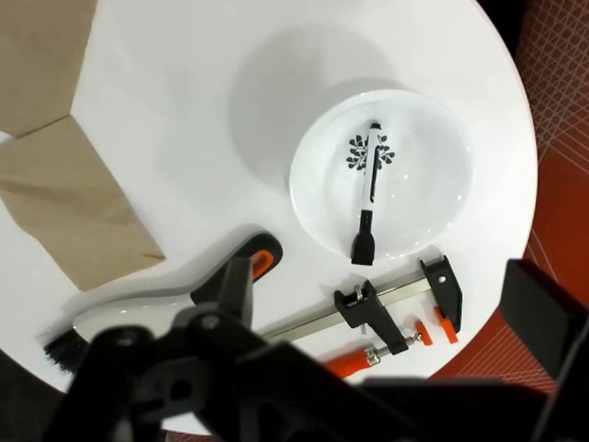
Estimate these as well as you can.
Need depth of point column 517, row 181 from the camera. Close to 44.0 centimeters.
How far do you reckon point column 540, row 312 is from point column 246, row 228? ~33.8 centimeters
Tell me: point column 540, row 312 or point column 370, row 383, which is nearer the camera? point column 370, row 383
What is the depth value of point column 5, row 147? It's about 40.3 centimeters away.
Quick one: depth of point column 469, row 333? Depth: 53.8 centimeters.
Tell me whether point column 246, row 228 is closer to the camera than point column 260, row 57. Write 1 for yes and 0 for no. 0
